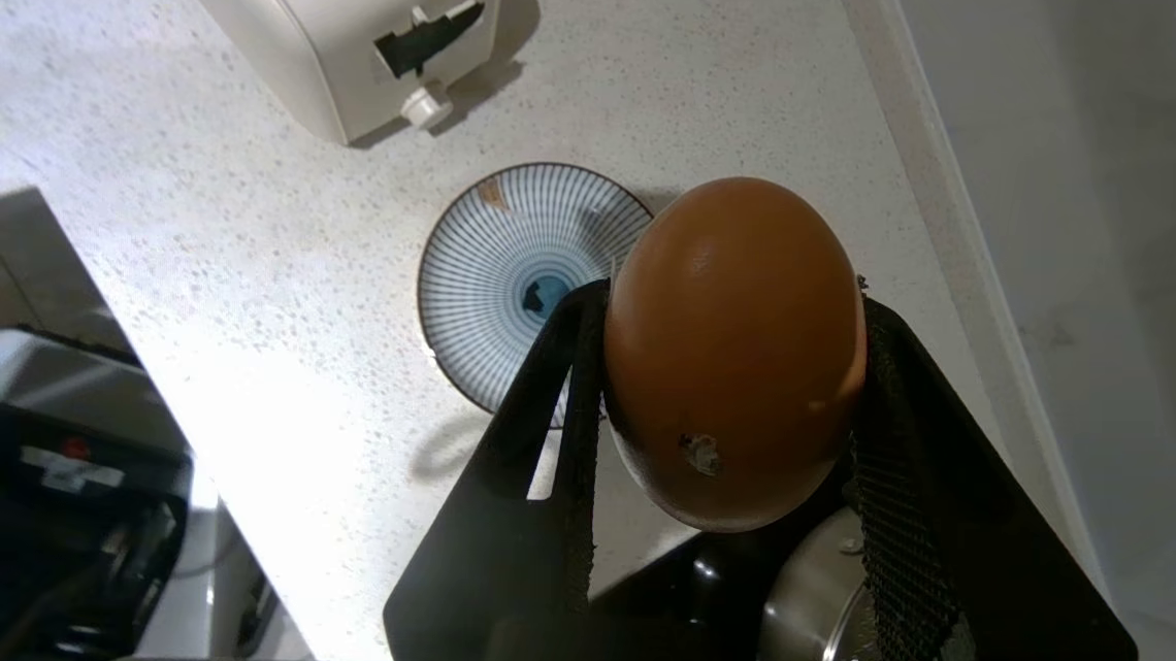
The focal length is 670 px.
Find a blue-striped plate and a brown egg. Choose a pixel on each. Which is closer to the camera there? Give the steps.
Blue-striped plate: pixel (533, 235), depth: about 44.0 cm
Brown egg: pixel (704, 462), depth: about 10.3 cm
Comparison: 10.3 < 44.0
Closer to the camera: brown egg
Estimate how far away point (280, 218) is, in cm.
40.2
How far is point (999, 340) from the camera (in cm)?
58.3
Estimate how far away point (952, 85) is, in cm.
53.4
